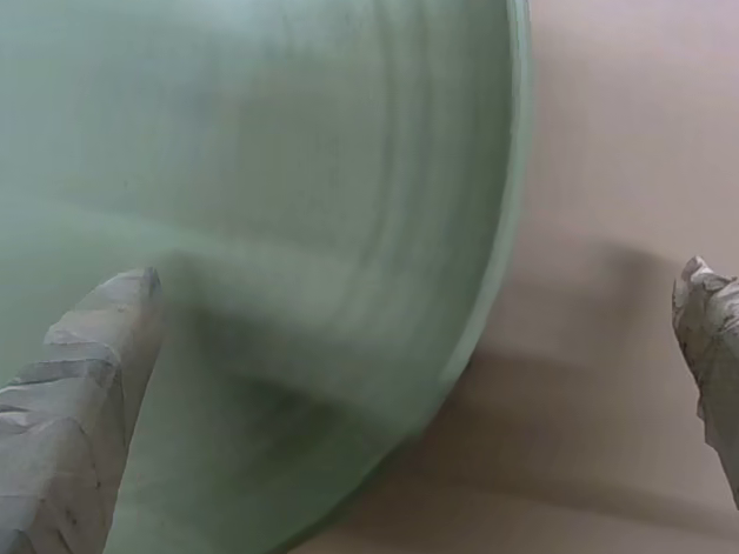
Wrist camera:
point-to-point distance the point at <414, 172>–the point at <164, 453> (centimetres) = 7.9
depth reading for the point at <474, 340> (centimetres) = 13.1
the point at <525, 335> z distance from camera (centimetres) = 15.3
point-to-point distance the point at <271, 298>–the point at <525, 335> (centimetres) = 5.2
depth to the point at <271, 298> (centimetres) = 15.0
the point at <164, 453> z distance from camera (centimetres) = 15.8
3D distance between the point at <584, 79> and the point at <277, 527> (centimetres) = 10.2
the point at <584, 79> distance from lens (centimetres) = 13.6
